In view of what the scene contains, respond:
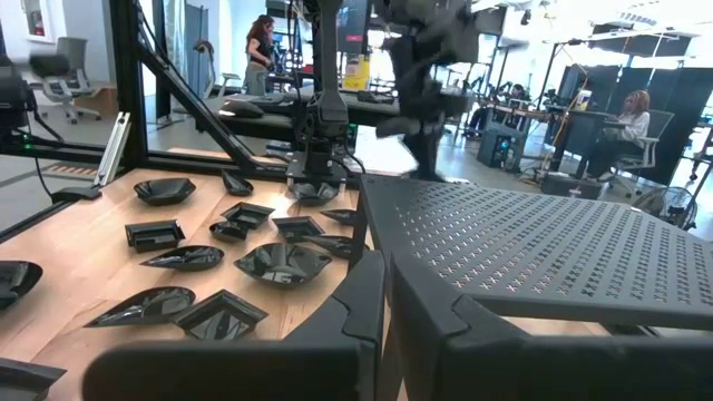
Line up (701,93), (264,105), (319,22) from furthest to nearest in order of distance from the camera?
1. (701,93)
2. (264,105)
3. (319,22)

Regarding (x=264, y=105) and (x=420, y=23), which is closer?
(x=420, y=23)

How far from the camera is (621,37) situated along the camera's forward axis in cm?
379.9

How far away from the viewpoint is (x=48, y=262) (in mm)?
396

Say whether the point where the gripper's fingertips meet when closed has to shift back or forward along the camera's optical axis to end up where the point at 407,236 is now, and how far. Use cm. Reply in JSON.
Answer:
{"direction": "forward", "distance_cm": 14.7}

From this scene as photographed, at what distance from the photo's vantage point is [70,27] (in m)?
4.042

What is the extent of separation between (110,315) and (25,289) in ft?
0.316

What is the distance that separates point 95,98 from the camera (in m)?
4.292

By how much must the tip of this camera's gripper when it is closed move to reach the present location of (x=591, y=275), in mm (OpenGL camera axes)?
(147, -29, -128)

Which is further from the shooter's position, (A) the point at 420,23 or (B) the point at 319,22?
(B) the point at 319,22

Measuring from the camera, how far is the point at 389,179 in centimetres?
38.8

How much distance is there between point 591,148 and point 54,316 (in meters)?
4.577

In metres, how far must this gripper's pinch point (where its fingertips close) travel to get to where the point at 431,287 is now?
0.031

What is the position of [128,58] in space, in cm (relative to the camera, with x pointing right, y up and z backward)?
(-40.2, 26.1, -64.1)

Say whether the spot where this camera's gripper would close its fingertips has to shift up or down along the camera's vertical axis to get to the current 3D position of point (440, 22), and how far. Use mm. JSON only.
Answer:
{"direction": "up", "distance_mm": 249}

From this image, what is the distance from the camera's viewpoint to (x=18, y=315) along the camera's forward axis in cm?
31.9

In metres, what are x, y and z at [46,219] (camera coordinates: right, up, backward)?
(-0.412, -0.021, -0.480)

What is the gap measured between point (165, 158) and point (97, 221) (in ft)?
0.893

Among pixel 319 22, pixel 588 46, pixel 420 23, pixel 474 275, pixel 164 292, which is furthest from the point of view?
pixel 588 46

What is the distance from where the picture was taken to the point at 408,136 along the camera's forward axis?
53.7 cm

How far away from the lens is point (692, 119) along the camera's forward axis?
323.7cm

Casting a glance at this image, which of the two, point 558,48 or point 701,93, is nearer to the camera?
point 701,93

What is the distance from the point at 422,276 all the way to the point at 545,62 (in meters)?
4.953

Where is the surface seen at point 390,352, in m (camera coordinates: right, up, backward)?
(0.022, -0.088, -0.213)

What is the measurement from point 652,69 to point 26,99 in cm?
475.2

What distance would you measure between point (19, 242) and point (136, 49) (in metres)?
0.387

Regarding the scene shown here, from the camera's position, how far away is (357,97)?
1.122 meters
